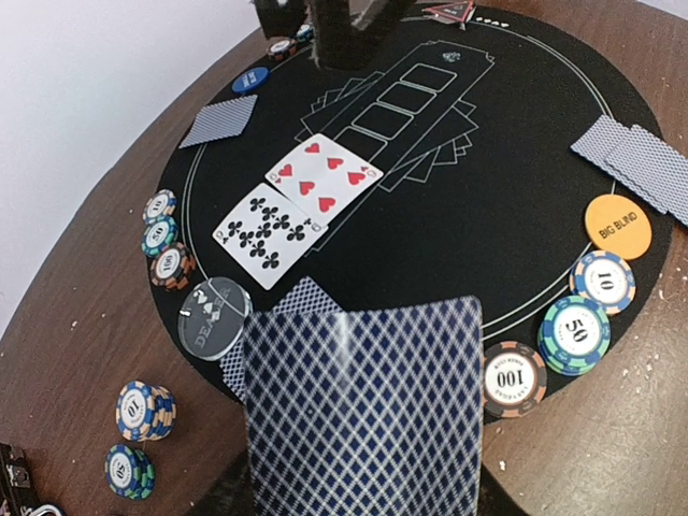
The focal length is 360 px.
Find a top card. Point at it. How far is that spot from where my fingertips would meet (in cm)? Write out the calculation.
Where the fingertips would meet: pixel (357, 455), depth ≈ 9.3 cm
Top card: pixel (320, 176), depth ≈ 27.5 cm
Forward = object depth - fingertip depth = 27.5 - 9.3 = 18.2 cm
Right of the fingertips ≈ -2.7 cm
Down from the fingertips ≈ -12.4 cm
Straight-line distance = √(forward² + right² + down²) = √(18.2² + (-2.7)² + (-12.4)²) = 22.2 cm
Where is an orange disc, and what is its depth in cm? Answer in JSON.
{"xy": [617, 226], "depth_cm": 18.8}
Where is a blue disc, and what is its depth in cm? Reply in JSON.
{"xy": [252, 80], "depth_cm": 38.1}
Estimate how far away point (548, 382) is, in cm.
16.8
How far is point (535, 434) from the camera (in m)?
0.160
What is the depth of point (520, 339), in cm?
18.3
